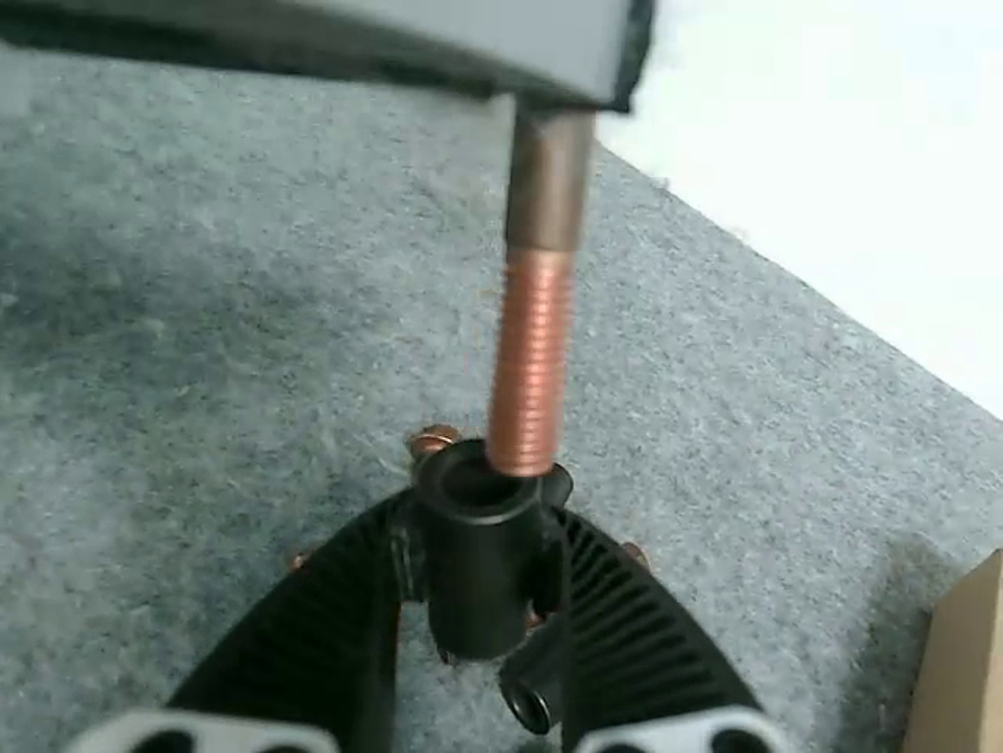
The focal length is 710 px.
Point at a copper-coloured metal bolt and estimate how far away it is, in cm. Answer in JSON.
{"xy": [552, 141], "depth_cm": 7.9}
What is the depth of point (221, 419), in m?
0.24
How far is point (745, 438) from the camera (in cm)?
32.1
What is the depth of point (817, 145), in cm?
42.1
